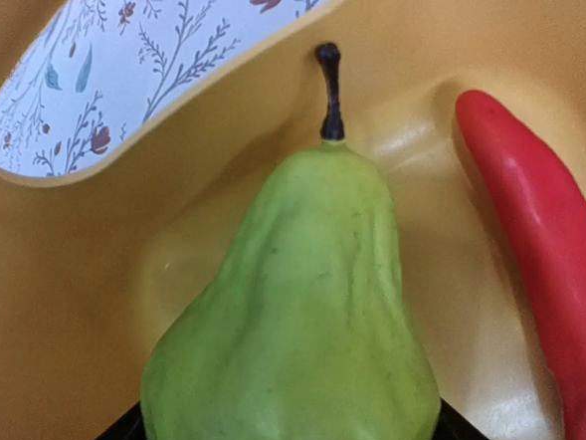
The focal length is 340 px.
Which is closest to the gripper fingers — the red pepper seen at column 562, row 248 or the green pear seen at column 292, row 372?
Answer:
the green pear
